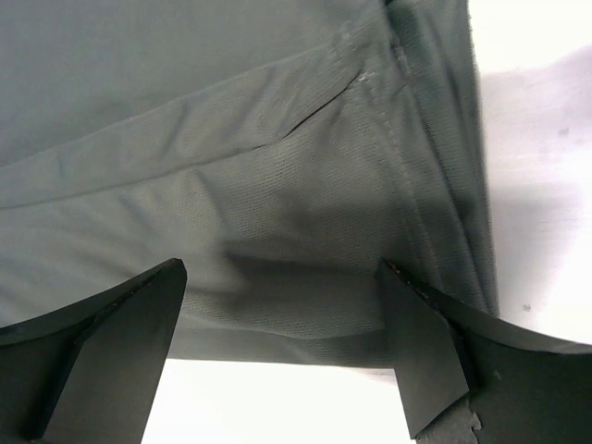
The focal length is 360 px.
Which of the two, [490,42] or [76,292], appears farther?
[76,292]

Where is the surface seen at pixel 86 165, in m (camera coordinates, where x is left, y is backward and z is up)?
(0.105, -0.180, 0.031)

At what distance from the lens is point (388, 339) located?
0.14 m

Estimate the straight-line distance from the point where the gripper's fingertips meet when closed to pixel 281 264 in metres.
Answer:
0.01

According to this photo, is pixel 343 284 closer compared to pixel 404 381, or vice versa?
pixel 404 381

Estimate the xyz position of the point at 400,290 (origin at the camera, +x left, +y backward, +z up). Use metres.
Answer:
(-0.035, -0.121, -0.021)

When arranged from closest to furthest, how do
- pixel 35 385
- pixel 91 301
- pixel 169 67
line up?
pixel 35 385 → pixel 91 301 → pixel 169 67

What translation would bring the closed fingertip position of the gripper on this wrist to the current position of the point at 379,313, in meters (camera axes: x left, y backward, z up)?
(-0.042, -0.006, -0.020)

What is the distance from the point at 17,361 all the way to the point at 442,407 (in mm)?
89

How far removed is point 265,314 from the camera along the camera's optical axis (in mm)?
178

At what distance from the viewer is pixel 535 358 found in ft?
0.18

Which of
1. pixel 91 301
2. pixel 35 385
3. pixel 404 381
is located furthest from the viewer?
pixel 404 381

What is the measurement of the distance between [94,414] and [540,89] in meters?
0.15

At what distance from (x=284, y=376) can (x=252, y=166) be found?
111mm

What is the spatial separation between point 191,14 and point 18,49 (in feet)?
0.31

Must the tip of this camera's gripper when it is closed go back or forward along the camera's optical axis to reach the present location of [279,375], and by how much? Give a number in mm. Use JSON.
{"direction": "forward", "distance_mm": 41}

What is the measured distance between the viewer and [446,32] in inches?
4.40

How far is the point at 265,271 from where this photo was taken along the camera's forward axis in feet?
0.55

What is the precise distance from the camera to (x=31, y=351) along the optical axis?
0.06 meters

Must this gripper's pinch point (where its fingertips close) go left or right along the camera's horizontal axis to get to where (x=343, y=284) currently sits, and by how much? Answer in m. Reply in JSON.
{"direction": "right", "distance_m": 0.027}

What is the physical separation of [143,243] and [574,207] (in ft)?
0.61

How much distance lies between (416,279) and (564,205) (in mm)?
55

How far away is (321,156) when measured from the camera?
139mm

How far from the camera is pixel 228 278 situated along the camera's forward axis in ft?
0.58

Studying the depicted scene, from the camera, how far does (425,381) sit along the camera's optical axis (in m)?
0.10

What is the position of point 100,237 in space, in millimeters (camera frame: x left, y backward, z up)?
(107, -196, -5)

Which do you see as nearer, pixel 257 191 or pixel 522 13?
pixel 522 13
